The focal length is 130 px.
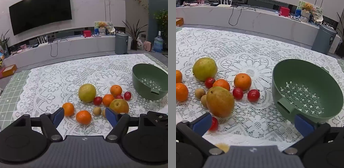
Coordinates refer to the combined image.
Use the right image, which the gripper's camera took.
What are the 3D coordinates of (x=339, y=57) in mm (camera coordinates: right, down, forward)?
(1306, -429, 1771)

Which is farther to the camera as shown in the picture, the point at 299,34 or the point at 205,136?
the point at 299,34

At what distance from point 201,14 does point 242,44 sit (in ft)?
5.246

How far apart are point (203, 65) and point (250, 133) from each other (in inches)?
8.09

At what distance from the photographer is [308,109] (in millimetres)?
340

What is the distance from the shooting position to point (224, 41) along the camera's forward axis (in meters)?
0.541

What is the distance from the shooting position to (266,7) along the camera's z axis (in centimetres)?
177.8

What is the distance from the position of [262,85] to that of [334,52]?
1910 millimetres

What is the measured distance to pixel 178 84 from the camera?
0.266 metres

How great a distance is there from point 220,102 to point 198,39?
0.433 meters

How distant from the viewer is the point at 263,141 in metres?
0.253

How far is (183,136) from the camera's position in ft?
0.224

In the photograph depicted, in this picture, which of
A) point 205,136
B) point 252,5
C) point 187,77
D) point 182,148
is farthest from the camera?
point 252,5

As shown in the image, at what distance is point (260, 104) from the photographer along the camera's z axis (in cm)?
32.6

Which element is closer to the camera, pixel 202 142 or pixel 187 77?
pixel 202 142

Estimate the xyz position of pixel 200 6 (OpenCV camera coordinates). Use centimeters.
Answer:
(-89.5, -120.3, 154.7)

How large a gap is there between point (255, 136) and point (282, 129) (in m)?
0.066

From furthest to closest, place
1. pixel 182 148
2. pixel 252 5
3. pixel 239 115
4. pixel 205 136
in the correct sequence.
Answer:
pixel 252 5, pixel 239 115, pixel 205 136, pixel 182 148

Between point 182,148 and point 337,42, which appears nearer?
point 182,148

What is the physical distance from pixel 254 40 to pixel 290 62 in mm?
301

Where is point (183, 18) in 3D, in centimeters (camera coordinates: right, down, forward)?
(-124.4, -109.5, 163.6)

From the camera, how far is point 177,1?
4.990 ft

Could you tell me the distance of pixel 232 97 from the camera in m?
0.260
